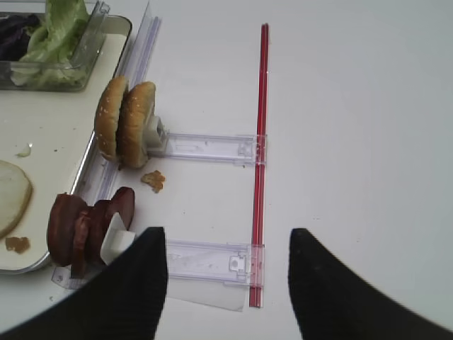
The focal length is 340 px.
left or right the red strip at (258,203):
Right
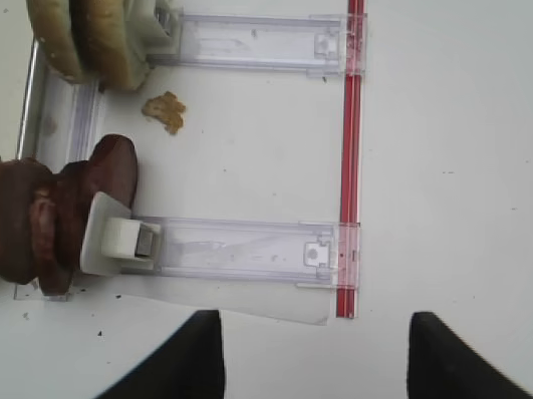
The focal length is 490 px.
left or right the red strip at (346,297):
Right
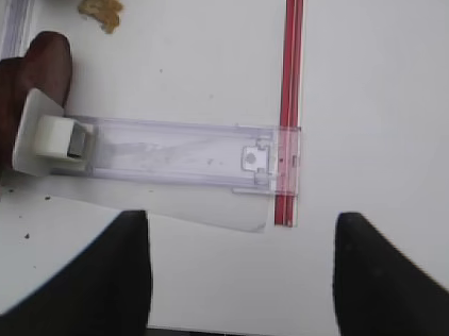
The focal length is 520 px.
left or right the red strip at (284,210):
Right
